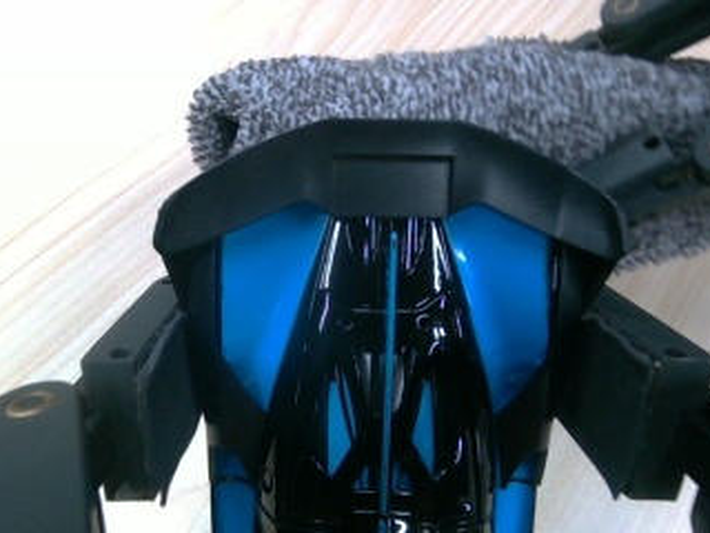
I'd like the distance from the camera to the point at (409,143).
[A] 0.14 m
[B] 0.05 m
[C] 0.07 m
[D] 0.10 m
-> [C] 0.07 m
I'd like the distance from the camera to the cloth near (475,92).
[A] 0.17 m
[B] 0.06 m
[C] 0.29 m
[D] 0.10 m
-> [D] 0.10 m
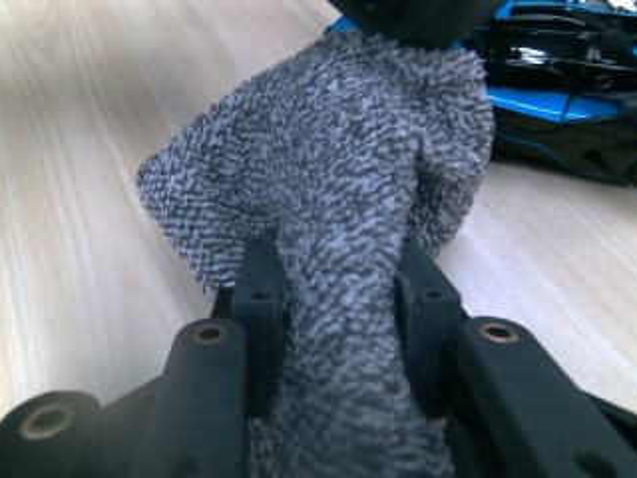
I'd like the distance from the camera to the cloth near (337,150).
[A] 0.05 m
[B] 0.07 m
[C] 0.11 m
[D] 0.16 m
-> [B] 0.07 m
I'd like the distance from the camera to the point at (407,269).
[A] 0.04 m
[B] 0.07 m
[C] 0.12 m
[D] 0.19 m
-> [B] 0.07 m
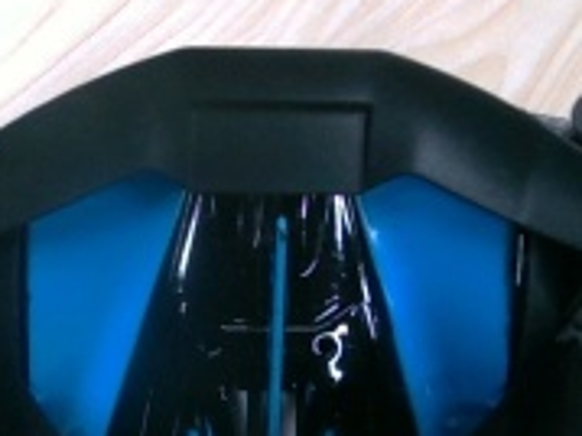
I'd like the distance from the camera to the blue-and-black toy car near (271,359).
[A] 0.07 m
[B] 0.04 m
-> [A] 0.07 m
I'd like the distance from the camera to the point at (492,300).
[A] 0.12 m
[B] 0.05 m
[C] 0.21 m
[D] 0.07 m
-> [D] 0.07 m
